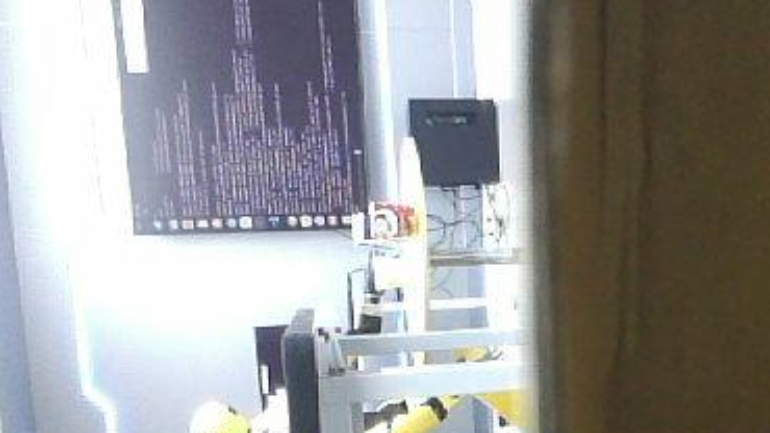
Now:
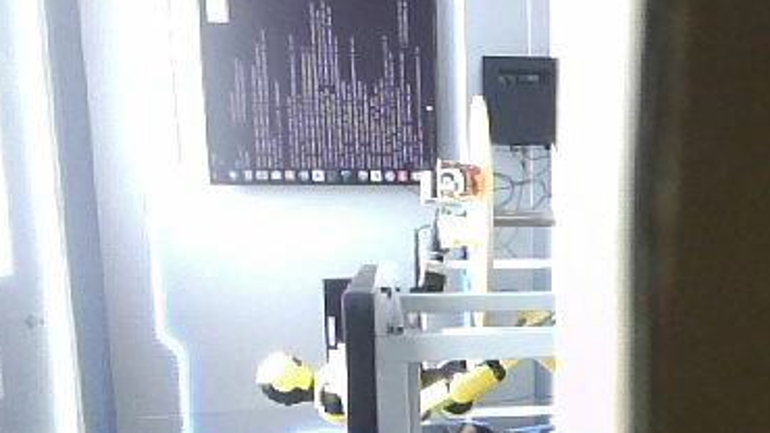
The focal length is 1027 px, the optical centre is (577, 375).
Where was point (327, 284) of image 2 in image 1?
[259, 332]
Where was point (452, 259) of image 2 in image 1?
[388, 300]
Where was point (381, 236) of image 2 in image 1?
[314, 282]
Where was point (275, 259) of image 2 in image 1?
[205, 308]
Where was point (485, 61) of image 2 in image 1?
[412, 104]
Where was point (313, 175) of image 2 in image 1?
[240, 223]
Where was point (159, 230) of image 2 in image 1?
[82, 283]
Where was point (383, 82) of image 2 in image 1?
[310, 127]
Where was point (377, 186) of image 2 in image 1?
[308, 231]
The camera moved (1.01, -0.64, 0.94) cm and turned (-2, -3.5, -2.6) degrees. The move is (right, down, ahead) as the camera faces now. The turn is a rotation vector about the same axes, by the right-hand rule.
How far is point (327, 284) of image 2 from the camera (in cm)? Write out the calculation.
In image 1: (259, 332)
Lens distortion: small
Without the rotation = (259, 332) rotated by (2, 3.5, 2.6) degrees = (329, 284)
Shift in x = 329 - 327 = 2 px, too small to triangulate
Depth ~ 581.7 cm
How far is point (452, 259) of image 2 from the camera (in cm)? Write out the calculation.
In image 1: (388, 300)
Lens distortion: small
Without the rotation = (388, 300) rotated by (2, 3.5, 2.6) degrees = (456, 258)
Shift in x = 456 - 452 = 4 px, too small to triangulate
Depth ~ 385.0 cm
